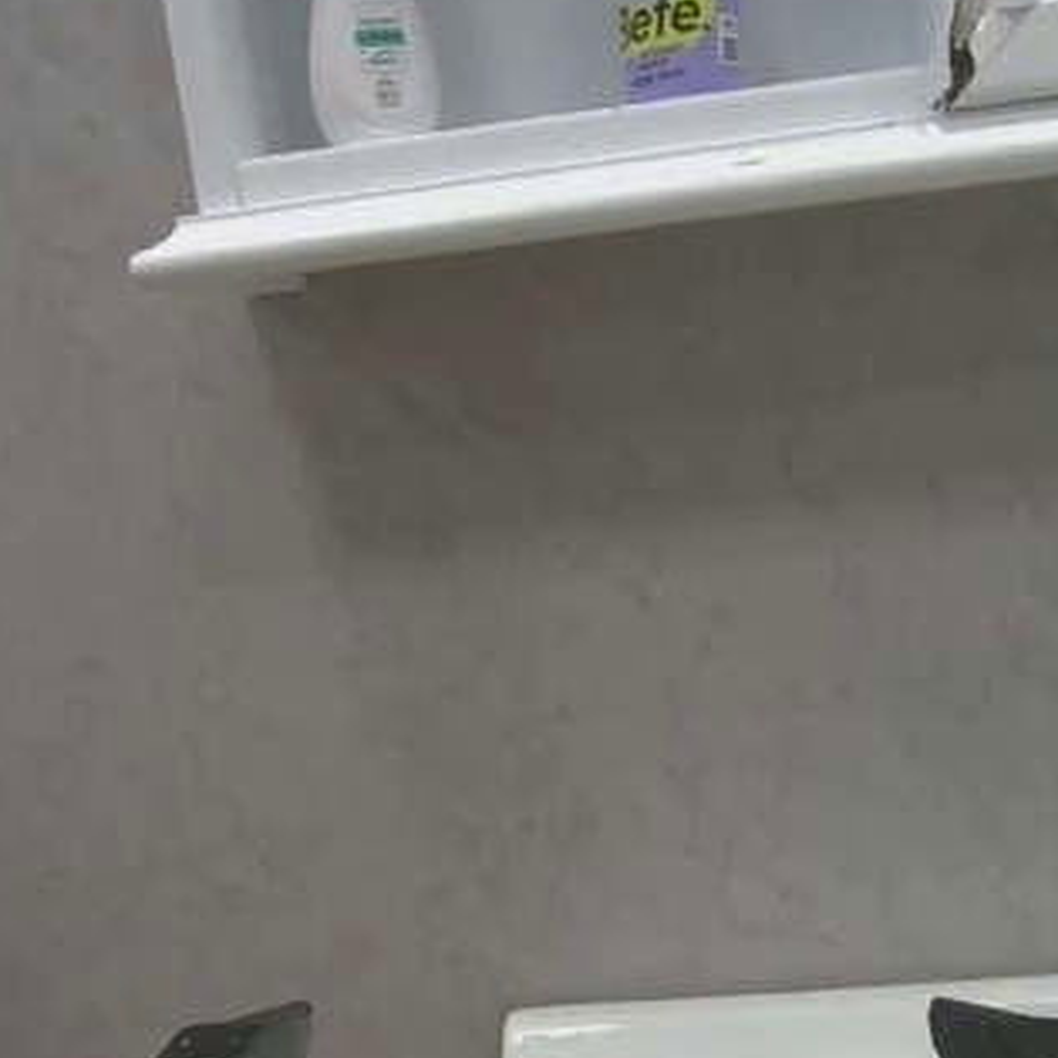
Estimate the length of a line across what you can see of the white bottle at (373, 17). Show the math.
Actual size: about 4.1 cm
Edges: (312, 20), (420, 16)
Size in the image = sqrt((420 - 312)^2 + (20 - 16)^2) = 108 px
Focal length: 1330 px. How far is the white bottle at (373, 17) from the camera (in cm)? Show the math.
Depth = focal length * actual size / size in the image = 1330 * 4.1 / 108 = 50.5 cm
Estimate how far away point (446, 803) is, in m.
0.66
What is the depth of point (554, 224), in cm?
45.6
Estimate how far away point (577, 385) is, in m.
0.60
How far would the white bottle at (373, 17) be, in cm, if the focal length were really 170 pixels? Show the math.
Depth = focal length * actual size / size in the image = 170 * 4.1 / 108 = 6.5 cm
